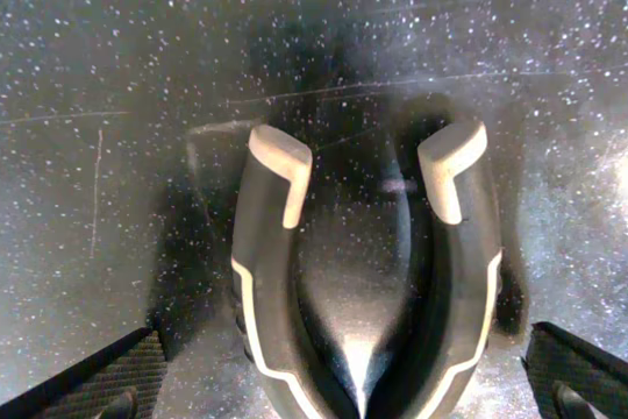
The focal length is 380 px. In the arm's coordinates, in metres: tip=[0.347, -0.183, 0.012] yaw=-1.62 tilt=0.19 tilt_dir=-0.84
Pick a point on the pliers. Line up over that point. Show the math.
Pliers: pixel (419, 389)
Where the gripper would land: (336, 346)
Offset right in the image ≈ 0.019 m
Offset up in the image ≈ -0.003 m
Image right, in the arm's axes = (cos(yaw), sin(yaw)) = (cos(-1.62), sin(-1.62)) = (-0.049, -0.999)
Image up, in the arm's axes = (-sin(yaw), cos(yaw)) = (0.999, -0.049)
Move = offset right × image right + offset up × image up = 0.019 × (-0.049, -0.999) + (-0.003) × (0.999, -0.049) = (-0.004, -0.019) m
New position = tip + move = (0.347, -0.183) + (-0.004, -0.019) = (0.343, -0.202) m
Distance to move = √((-0.004)² + (-0.019)²) = 0.019 m
Lined up before moving (within 0.02 m)? 0.019 < 0.02, so yes
